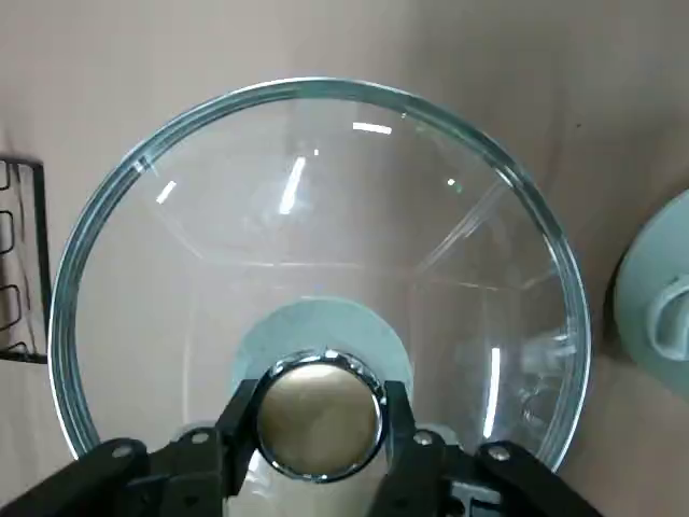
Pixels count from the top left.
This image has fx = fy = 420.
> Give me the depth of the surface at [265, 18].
38.3cm.
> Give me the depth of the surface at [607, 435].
51.3cm.
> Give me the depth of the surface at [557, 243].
19.1cm.
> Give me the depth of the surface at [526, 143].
41.6cm.
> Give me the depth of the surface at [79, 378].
18.8cm.
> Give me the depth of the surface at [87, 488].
8.8cm.
